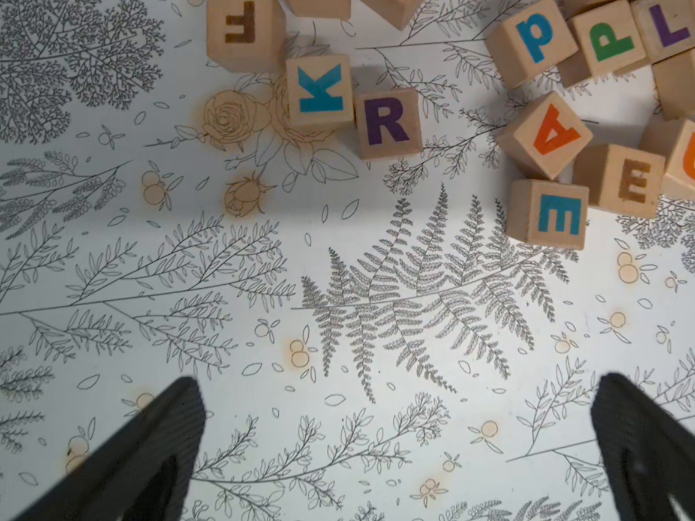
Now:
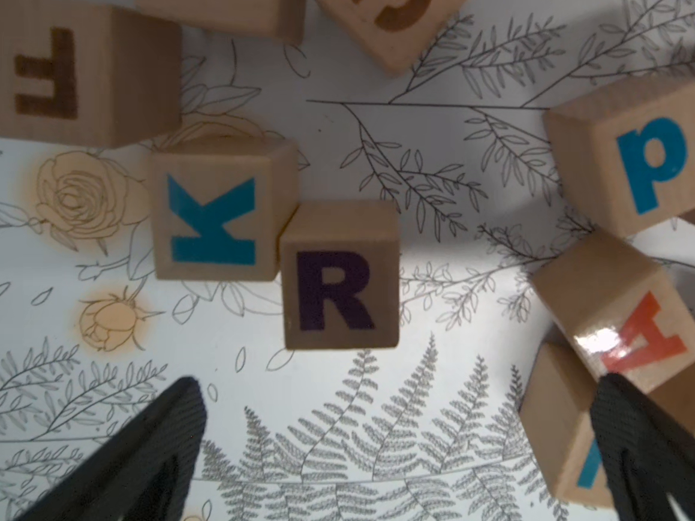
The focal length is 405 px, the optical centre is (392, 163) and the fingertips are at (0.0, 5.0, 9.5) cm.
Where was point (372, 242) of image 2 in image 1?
[401, 91]
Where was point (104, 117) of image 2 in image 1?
[268, 40]
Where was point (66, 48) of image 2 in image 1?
[250, 10]
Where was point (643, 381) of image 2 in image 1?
[560, 159]
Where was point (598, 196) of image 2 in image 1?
[515, 60]
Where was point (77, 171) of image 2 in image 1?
[227, 102]
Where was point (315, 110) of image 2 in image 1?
[360, 53]
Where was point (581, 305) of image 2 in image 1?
[519, 123]
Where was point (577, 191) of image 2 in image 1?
[508, 72]
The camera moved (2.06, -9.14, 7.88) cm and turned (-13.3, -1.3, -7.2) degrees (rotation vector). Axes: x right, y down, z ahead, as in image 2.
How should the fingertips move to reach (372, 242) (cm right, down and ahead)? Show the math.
In image 1: (401, 91)
Lens distortion: small
Corrected for the turn = (401, 91) rotated by (13.3, 1.3, 7.2) degrees = (427, -9)
Parallax in y = -9 - 242 = -251 px
Pixels from centre = -9 - 163 = -172 px
Depth = (focal length * move down - pixels from centre * move ahead) / parallax = (405 * (-9.14) - (-172) * 7.88) / (-251) = (-3701.7 - (-1355.36)) / (-251) = -2346.34 / (-251) = 9.3 cm
Right of the camera = (x - centre x) * depth / focal length = (372 - 392) * 9.3 / 405 = -0.5 cm
Down from the camera = (y - centre y) * depth / focal length = (242 - 163) * 9.3 / 405 = 1.8 cm
Offset = (right, down, depth) - fingertips = (-0.5, 1.8, 9.3) - (0.0, 5.0, 9.5) = (-0.5, -3.2, -0.2) cm
Would closing now pinch that exact spot? no
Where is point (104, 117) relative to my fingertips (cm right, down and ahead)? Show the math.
In image 1: (268, 40)
Lens distortion: small
Corrected for the turn = (268, 40) rotated by (13.3, 1.3, 7.2) degrees = (289, -88)
Parallax in y = -88 - 117 = -205 px
Pixels from centre = -88 - 163 = -251 px
Depth = (focal length * move down - pixels from centre * move ahead) / parallax = (405 * (-9.14) - (-251) * 7.88) / (-205) = (-3701.7 - (-1977.88)) / (-205) = -1723.82 / (-205) = 8.4 cm
Right of the camera = (x - centre x) * depth / focal length = (104 - 392) * 8.4 / 405 = -6.0 cm
Down from the camera = (y - centre y) * depth / focal length = (117 - 163) * 8.4 / 405 = -1.0 cm
Offset = (right, down, depth) - fingertips = (-6.0, -1.0, 8.4) - (0.0, 5.0, 9.5) = (-6.0, -6.0, -1.1) cm
Would closing now pinch that exact spot? no
